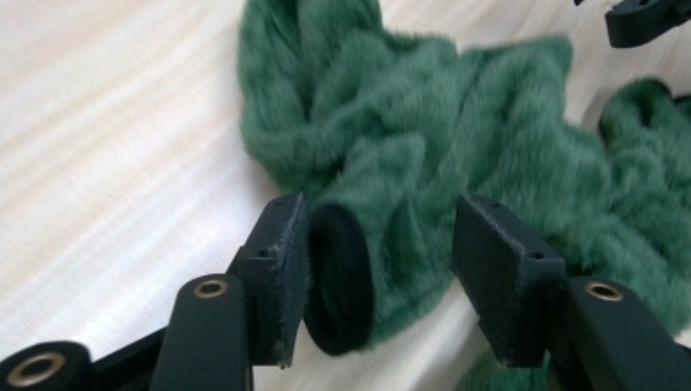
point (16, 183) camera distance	16.3 centimetres.
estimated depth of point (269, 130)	16.5 centimetres.
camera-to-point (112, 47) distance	20.1 centimetres.
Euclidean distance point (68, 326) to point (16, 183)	6.8 centimetres.
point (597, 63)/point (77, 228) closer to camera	Point (77, 228).
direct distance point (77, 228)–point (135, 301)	4.1 centimetres.
